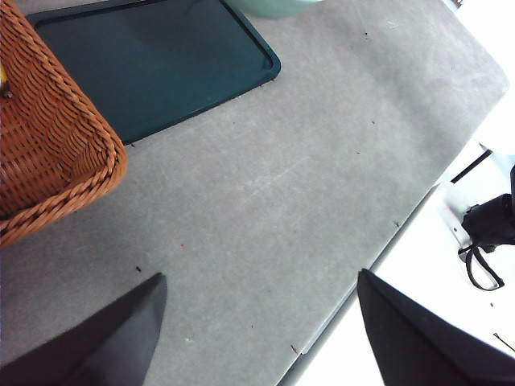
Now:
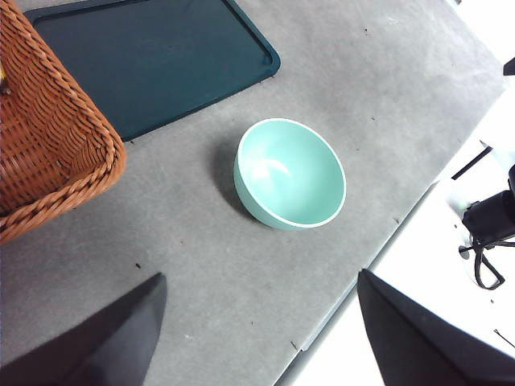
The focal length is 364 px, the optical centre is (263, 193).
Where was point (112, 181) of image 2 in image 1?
[113, 184]
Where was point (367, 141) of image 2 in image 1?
[367, 145]
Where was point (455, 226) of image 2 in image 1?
[455, 229]
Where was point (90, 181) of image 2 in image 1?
[91, 184]
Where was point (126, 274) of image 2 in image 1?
[127, 277]
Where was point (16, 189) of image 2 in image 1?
[17, 192]
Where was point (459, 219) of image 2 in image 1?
[459, 222]
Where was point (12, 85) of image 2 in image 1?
[14, 89]
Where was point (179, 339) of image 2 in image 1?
[179, 343]
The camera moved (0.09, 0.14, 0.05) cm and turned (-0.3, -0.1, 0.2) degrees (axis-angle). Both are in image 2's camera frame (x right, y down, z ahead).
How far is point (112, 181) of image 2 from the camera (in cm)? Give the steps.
Same point in image 1: (113, 184)
Lens distortion: small
Without the rotation = (113, 184) rotated by (0.3, 0.1, -0.2) degrees = (114, 183)
Disparity in x = 114 - 112 = 2 px, too small to triangulate
Estimated depth ~ 27.7 cm
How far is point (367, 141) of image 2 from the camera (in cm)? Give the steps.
Same point in image 1: (367, 145)
Lens distortion: small
Without the rotation = (367, 145) rotated by (0.3, 0.1, -0.2) degrees = (368, 143)
Disparity in y = 143 - 141 = 2 px, too small to triangulate
Estimated depth ~ 51.4 cm
